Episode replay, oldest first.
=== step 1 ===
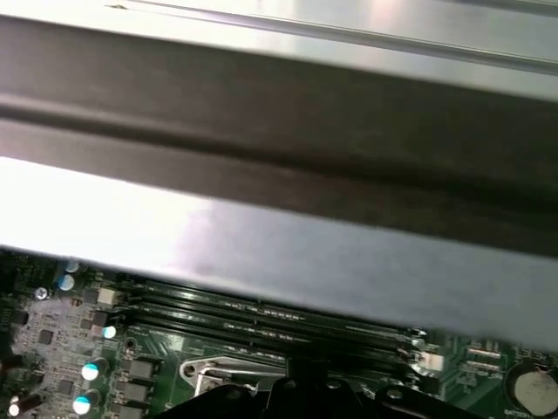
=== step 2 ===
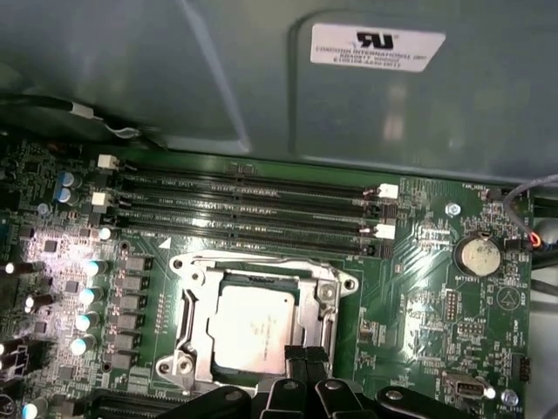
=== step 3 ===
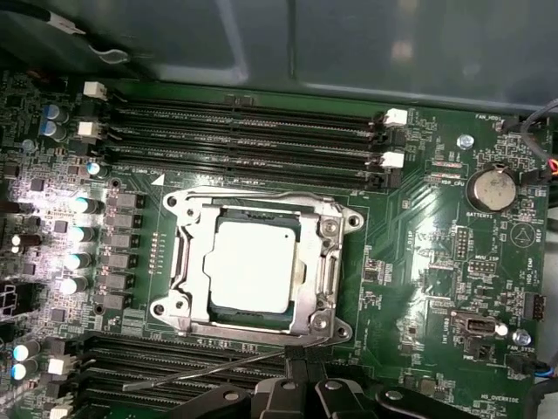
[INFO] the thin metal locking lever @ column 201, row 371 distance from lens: 170 mm.
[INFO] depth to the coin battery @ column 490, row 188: 167 mm.
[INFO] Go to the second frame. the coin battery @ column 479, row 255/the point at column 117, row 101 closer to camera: The point at column 117, row 101.
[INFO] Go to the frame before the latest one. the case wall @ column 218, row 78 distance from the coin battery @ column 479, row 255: 155 mm.
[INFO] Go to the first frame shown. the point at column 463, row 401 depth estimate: 161 mm.
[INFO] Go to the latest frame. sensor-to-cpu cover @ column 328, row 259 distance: 168 mm.
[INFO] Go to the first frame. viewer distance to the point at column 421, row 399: 103 mm.
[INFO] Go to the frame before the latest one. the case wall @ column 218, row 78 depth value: 112 mm.
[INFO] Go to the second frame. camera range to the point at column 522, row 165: 158 mm.
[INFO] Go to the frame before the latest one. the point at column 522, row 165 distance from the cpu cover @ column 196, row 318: 175 mm.
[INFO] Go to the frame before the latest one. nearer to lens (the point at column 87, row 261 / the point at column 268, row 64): The point at column 268, row 64.
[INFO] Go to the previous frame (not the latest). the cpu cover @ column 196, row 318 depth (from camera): 181 mm.
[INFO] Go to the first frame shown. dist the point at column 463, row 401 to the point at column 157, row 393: 146 mm.
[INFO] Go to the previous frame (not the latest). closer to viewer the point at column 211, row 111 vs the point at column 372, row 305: The point at column 211, row 111.
